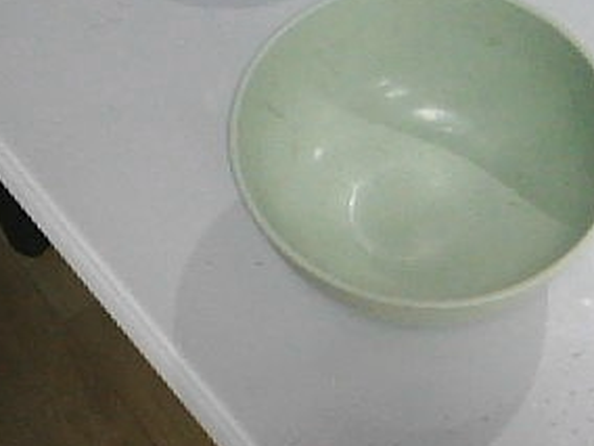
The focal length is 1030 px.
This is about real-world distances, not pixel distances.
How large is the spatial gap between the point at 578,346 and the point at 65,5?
257 millimetres

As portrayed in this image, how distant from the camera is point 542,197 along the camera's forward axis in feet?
1.217

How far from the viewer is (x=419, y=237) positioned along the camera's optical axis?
38.1cm

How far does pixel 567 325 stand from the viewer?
0.372m

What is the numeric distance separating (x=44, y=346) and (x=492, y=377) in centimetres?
95.4

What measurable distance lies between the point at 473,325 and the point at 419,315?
55mm

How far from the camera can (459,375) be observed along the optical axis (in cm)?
36.4

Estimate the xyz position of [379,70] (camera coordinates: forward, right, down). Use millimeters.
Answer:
(390, 31, -57)

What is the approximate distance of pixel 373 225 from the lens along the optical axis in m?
0.384

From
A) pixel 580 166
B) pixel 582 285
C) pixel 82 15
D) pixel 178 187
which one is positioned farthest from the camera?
pixel 82 15

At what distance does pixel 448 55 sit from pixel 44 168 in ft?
0.531

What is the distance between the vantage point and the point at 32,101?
43.5 cm

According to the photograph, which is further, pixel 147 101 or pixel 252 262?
pixel 147 101

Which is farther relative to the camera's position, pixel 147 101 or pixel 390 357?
pixel 147 101

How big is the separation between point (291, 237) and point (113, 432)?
0.888 m

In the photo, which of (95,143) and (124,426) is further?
(124,426)

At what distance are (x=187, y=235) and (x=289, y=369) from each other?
68mm

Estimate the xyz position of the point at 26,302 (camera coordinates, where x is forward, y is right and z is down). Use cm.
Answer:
(127.2, -31.7, 9.6)

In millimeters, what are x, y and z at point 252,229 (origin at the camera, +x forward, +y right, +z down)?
(399, -17, 3)

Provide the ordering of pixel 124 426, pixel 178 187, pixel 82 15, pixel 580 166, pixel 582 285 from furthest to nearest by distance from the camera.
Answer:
1. pixel 124 426
2. pixel 82 15
3. pixel 178 187
4. pixel 582 285
5. pixel 580 166

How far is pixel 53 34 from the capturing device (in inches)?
17.78

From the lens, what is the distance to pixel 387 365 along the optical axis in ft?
1.206

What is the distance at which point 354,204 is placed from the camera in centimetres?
38.7
